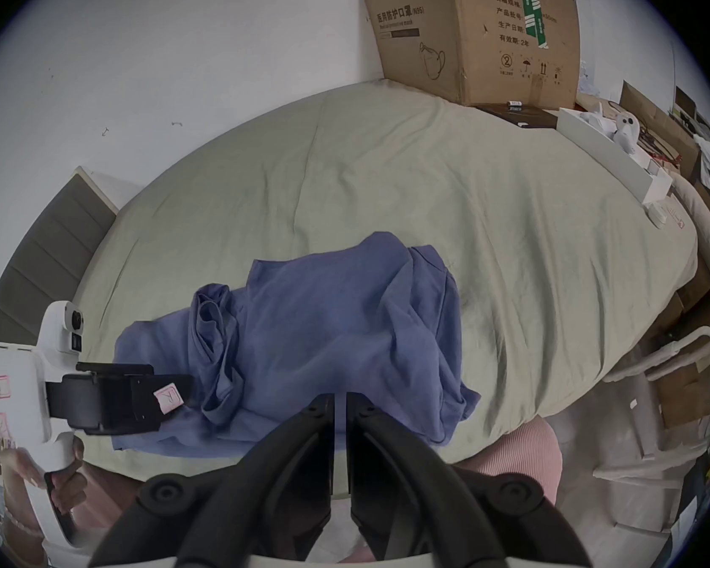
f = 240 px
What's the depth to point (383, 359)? It's about 15.3 centimetres away.
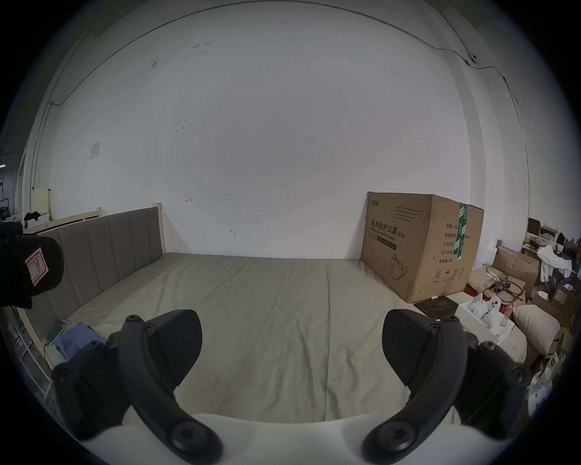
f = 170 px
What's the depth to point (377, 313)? It's about 57.9 centimetres away.
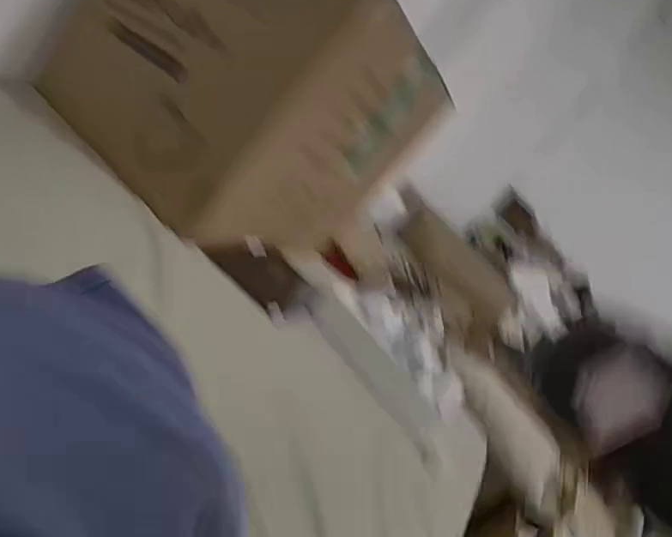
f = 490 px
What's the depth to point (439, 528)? It's about 60.5 centimetres away.
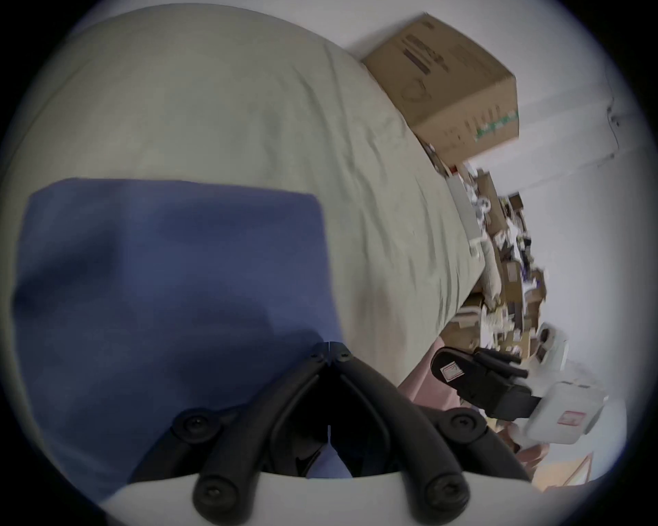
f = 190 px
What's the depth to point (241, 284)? It's about 11.6 centimetres away.
